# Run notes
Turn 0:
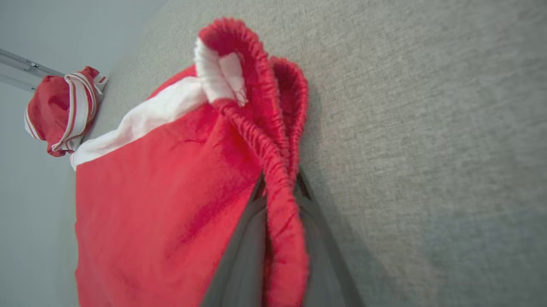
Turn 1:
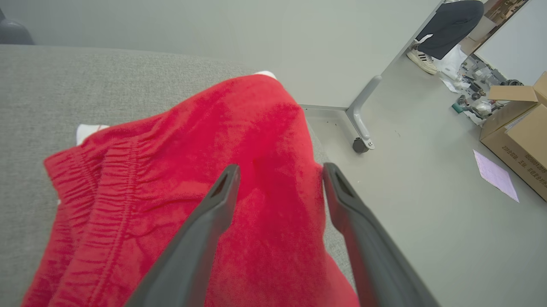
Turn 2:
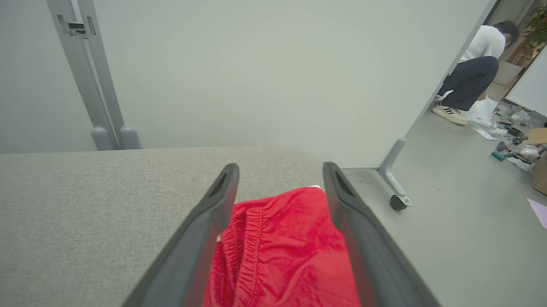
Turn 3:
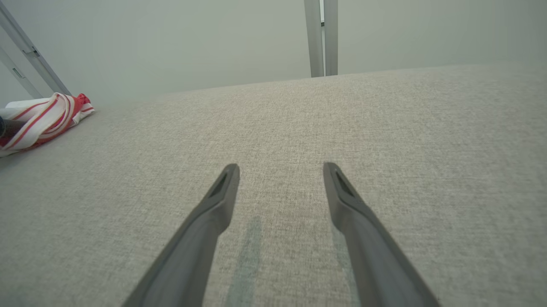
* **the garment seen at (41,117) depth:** 27.6 cm
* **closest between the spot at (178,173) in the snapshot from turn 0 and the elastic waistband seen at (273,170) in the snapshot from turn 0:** the elastic waistband seen at (273,170) in the snapshot from turn 0
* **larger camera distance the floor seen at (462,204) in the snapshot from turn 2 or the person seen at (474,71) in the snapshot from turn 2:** the person
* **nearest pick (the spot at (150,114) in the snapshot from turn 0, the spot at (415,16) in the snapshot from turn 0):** the spot at (415,16) in the snapshot from turn 0
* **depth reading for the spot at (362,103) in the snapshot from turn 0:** 8.9 cm
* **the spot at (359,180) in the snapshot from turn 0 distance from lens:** 8.5 cm
